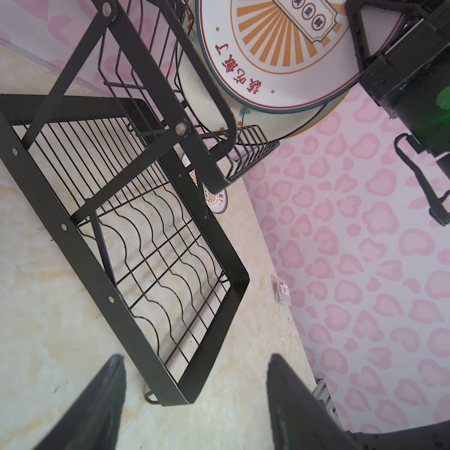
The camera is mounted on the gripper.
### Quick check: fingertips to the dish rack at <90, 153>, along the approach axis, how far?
Approx. 0.362 m

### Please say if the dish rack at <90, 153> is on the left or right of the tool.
Left

